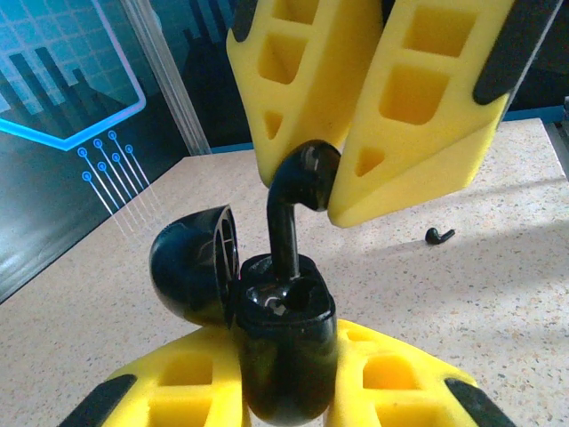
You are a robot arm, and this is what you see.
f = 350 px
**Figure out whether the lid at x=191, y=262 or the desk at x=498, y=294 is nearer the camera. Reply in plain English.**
The lid is closer to the camera.

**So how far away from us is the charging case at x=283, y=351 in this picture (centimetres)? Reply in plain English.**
It's about 5.9 cm away.

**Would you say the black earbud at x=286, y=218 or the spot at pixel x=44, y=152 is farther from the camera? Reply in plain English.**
The spot at pixel x=44, y=152.

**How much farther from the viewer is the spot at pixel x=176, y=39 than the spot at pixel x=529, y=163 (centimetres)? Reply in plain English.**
by 30.9 cm

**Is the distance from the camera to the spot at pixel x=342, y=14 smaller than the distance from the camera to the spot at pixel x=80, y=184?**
yes

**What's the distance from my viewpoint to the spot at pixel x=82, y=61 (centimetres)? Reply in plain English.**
Roughly 62.0 cm.

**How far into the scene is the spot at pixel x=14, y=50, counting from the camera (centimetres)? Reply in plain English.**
I'd say 52.8 cm.

